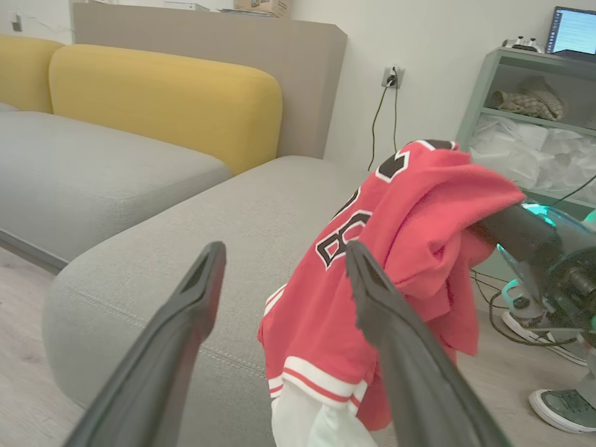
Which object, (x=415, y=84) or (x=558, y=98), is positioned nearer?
(x=558, y=98)

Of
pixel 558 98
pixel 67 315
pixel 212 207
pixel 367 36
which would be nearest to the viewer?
pixel 67 315

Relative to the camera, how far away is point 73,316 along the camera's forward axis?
44.6cm

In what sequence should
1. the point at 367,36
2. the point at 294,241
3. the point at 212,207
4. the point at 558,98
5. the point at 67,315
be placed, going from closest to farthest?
1. the point at 67,315
2. the point at 294,241
3. the point at 212,207
4. the point at 558,98
5. the point at 367,36

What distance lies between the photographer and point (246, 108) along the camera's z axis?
1127 mm

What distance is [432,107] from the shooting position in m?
1.35

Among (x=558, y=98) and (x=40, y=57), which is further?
(x=40, y=57)

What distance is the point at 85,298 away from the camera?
448 millimetres

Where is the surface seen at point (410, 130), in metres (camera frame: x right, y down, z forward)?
(0.526, -0.436, 1.417)

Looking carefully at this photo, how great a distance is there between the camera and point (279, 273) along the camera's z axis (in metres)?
0.51

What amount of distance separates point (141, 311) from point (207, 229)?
0.686 ft

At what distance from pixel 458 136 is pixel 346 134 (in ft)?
1.66

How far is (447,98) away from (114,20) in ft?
5.54

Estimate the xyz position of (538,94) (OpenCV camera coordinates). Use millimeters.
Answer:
(919, -494, 1127)

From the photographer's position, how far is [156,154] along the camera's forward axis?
100.5 cm

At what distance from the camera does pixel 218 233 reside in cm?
58.7

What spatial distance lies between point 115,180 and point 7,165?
1.169 feet

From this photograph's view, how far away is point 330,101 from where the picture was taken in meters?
1.40

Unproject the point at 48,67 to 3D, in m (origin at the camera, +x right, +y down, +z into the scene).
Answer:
(-1.234, -0.771, 1.408)

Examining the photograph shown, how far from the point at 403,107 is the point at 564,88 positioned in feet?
2.01

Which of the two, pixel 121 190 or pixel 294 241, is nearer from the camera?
pixel 294 241

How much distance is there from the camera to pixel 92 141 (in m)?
1.03

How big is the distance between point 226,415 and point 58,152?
92.9cm
